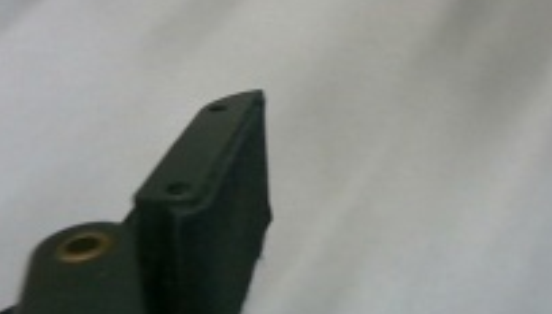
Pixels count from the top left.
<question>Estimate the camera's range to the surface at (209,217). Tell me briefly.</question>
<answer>I'd estimate 7.4 cm.</answer>
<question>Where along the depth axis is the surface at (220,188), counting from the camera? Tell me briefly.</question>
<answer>Its depth is about 7.7 cm.</answer>
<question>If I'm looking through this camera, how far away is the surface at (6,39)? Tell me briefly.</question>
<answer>Depth: 18.9 cm.</answer>
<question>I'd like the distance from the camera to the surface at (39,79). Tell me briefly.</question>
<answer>Somewhere near 18.5 cm.</answer>
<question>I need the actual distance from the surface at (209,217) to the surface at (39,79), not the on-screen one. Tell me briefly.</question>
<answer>My estimate is 13.2 cm.</answer>
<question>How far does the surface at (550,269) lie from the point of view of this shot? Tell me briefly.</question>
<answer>Estimated at 17.3 cm.</answer>
